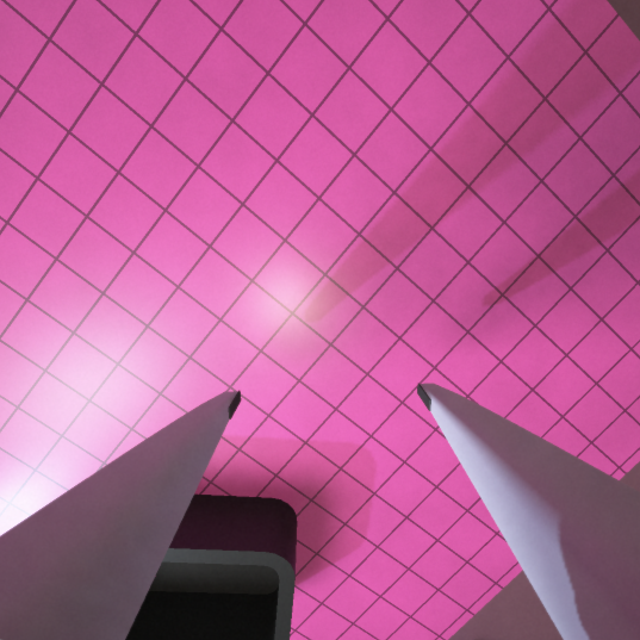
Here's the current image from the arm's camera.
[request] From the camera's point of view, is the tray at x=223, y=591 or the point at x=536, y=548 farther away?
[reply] Between the point at x=536, y=548 and the tray at x=223, y=591, the one lying at greater depth is the tray at x=223, y=591.
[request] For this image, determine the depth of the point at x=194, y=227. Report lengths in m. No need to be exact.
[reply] The point at x=194, y=227 has a depth from the camera of 0.16 m.
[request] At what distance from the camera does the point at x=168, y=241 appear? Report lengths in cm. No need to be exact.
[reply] The point at x=168, y=241 lies at roughly 16 cm from the camera.
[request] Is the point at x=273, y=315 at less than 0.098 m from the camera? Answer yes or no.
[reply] no
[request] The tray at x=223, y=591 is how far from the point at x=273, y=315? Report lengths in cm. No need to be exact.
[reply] The real-world distance between the point at x=273, y=315 and the tray at x=223, y=591 is approximately 16 cm.
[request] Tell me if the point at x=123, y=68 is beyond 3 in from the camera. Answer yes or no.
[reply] yes
